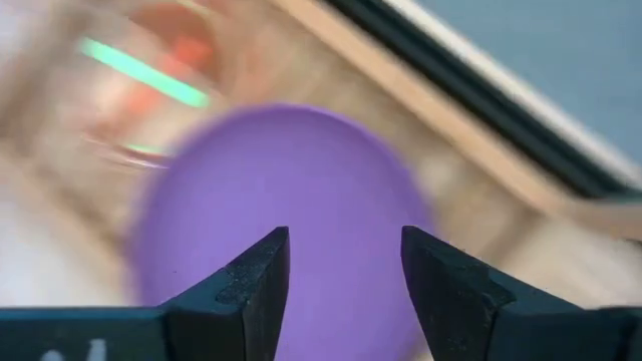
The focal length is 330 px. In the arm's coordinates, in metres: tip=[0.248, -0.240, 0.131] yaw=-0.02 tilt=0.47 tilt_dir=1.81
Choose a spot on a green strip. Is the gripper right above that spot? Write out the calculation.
Green strip: pixel (96, 50)
Going straight down, the gripper lands at: (358, 225)
Offset right in the image ≈ -0.209 m
Offset up in the image ≈ 0.140 m
Image right, in the arm's axes = (cos(yaw), sin(yaw)) = (cos(-0.02), sin(-0.02)) = (1.000, -0.020)
Image up, in the arm's axes = (-sin(yaw), cos(yaw)) = (0.020, 1.000)
Move = offset right × image right + offset up × image up = -0.209 × (1.000, -0.020) + 0.140 × (0.020, 1.000) = (-0.206, 0.144) m
Goal = tip + move = (0.248, -0.240) + (-0.206, 0.144) = (0.042, -0.096) m
Length of the move = √((-0.206)² + 0.144²) = 0.251 m
Lined up (within 0.02 m)? 0.251 ≥ 0.02, so no
